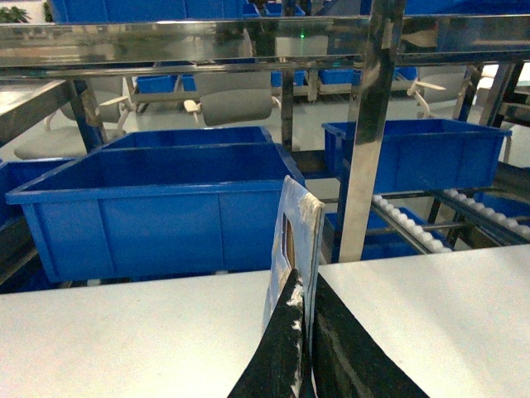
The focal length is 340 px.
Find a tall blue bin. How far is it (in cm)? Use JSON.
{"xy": [254, 134], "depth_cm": 114.5}
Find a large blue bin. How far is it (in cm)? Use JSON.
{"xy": [118, 213], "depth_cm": 54.9}
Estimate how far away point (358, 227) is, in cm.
53.5
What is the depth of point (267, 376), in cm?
6.3
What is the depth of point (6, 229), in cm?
69.0
